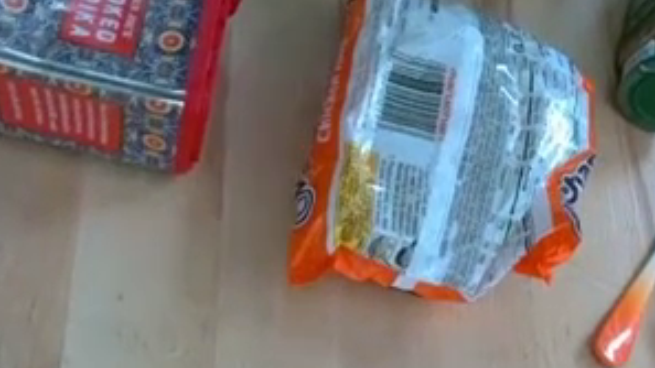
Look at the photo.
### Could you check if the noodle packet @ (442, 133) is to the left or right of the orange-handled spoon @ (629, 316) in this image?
left

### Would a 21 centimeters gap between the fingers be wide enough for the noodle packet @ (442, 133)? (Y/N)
Y

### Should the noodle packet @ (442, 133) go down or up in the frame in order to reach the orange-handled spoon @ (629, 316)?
down

